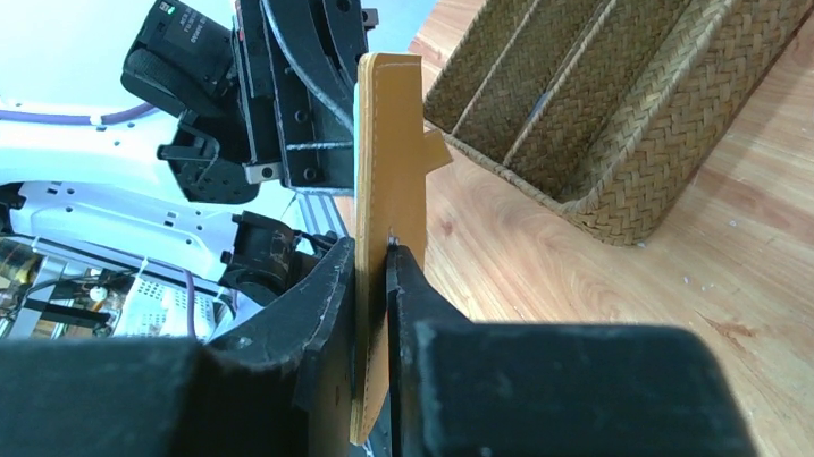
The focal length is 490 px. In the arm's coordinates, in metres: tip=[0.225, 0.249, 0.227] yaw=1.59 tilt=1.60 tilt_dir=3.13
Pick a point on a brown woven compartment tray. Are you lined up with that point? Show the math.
Brown woven compartment tray: at (594, 134)
Going straight down, the gripper lands at: (701, 401)
Gap right in the image ~ 0.005 m, after correcting for the viewing angle (in raw pixels, the point is left of the landing spot)
Gap up in the image ~ 0.191 m
Image right, in the arm's axes = (cos(yaw), sin(yaw)) = (cos(1.59), sin(1.59)) = (-0.019, 1.000)
Image up, in the arm's axes = (-sin(yaw), cos(yaw)) = (-1.000, -0.019)
Move = gap right * image right + gap up * image up = 0.005 * (-0.019, 1.000) + 0.191 * (-1.000, -0.019) = (-0.191, 0.001) m
Target = tip + move = (0.225, 0.249) + (-0.191, 0.001) = (0.034, 0.250) m
Distance to move = sqrt((-0.191)**2 + 0.001**2) = 0.191 m
Lined up (within 0.02 m)? 0.191 >= 0.02, so no
